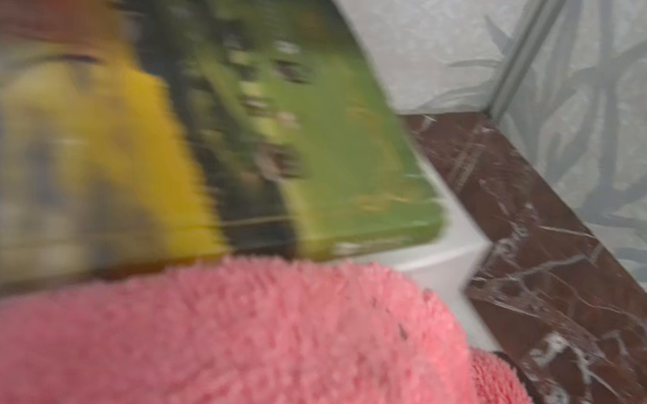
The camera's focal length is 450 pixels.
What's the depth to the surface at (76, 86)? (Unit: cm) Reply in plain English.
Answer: The surface at (76, 86) lies at roughly 10.7 centimeters from the camera.
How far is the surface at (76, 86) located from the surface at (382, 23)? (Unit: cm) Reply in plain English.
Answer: The actual distance between the surface at (76, 86) and the surface at (382, 23) is close to 49.0 centimeters.
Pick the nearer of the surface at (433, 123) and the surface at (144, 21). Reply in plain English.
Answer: Between the surface at (433, 123) and the surface at (144, 21), the one closer to the camera is the surface at (144, 21).
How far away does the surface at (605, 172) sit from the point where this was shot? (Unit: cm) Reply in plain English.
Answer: The distance from the camera to the surface at (605, 172) is 57.4 centimeters.
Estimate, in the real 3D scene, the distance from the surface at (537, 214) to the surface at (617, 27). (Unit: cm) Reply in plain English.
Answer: The real-world distance between the surface at (537, 214) and the surface at (617, 27) is approximately 24.2 centimeters.
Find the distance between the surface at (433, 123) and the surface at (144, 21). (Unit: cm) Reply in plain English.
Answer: The vector from the surface at (433, 123) to the surface at (144, 21) has a length of 51.7 centimeters.
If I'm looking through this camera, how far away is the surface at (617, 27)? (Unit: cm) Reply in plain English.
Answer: The surface at (617, 27) has a depth from the camera of 54.2 centimeters.
